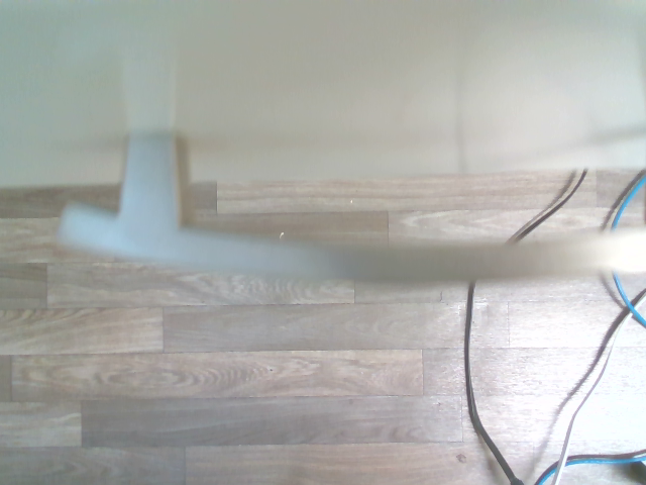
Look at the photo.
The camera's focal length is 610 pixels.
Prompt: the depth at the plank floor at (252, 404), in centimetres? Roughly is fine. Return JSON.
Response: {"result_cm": 89}

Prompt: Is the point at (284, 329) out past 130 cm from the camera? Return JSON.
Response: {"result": false}

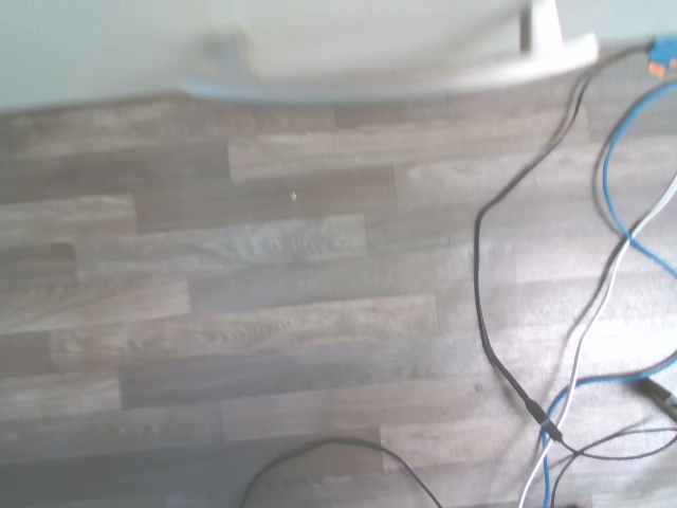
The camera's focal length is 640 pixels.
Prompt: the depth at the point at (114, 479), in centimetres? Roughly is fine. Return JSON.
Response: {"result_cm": 100}

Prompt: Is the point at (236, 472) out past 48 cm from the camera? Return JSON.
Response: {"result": true}

